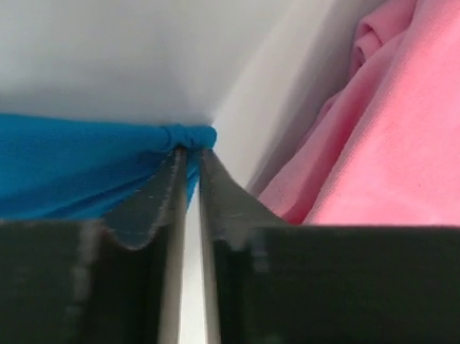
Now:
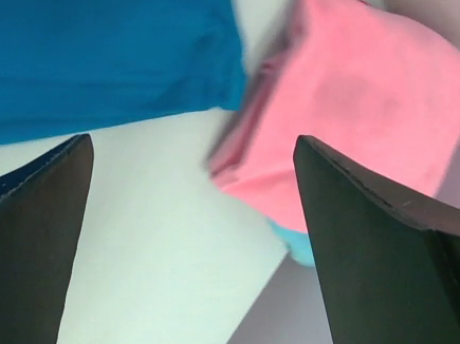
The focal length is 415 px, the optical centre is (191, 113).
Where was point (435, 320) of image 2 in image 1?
on the gripper
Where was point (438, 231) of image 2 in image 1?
on the gripper
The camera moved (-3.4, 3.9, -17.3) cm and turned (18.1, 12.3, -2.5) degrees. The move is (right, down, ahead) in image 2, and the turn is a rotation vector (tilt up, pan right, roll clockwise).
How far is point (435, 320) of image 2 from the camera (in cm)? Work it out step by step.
In image 1: it moves with the camera, so can't triangulate
Estimated depth ≈ 7.3 cm
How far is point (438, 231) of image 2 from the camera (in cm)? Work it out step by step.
In image 1: it moves with the camera, so can't triangulate
Estimated depth ≈ 7.1 cm
